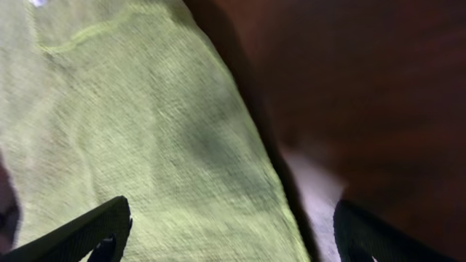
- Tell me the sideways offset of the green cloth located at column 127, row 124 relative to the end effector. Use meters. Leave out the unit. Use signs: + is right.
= -0.065
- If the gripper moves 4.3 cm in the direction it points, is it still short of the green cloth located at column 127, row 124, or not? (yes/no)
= Yes.
